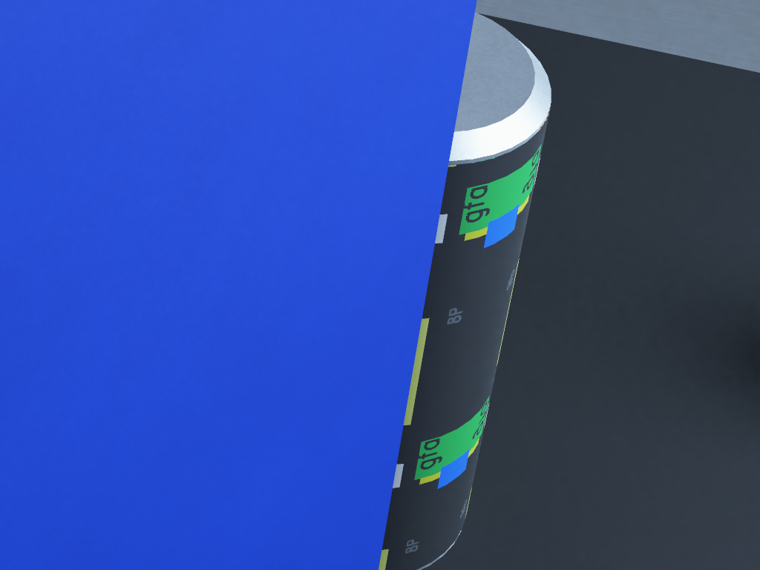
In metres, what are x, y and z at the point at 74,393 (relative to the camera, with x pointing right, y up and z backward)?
(-0.046, -0.016, -0.344)

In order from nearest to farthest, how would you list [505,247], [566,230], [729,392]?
[505,247], [729,392], [566,230]

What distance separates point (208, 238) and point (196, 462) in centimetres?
5.1

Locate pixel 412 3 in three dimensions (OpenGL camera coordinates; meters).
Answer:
(0.005, 0.044, -0.358)

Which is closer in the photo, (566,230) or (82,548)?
(82,548)

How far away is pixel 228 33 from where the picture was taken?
324 millimetres

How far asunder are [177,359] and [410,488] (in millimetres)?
156

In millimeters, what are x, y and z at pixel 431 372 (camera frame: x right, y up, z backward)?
(11, -19, -485)

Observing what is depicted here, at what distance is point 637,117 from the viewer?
68.0cm

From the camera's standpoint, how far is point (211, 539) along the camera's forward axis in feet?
1.32

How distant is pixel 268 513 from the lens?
41.6 cm

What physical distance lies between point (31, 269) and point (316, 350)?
0.288 feet

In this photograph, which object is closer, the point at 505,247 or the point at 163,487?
the point at 163,487

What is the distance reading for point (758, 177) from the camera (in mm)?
665

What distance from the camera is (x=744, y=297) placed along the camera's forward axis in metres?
0.62

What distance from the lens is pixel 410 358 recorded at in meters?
0.43

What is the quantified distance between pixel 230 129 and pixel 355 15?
2.8 centimetres

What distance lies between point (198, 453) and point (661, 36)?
1544 mm

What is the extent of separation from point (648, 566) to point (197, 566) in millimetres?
172

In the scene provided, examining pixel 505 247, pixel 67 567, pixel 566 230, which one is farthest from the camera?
pixel 566 230

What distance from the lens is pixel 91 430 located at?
353 mm

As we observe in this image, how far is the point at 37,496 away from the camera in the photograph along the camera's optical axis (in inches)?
13.84
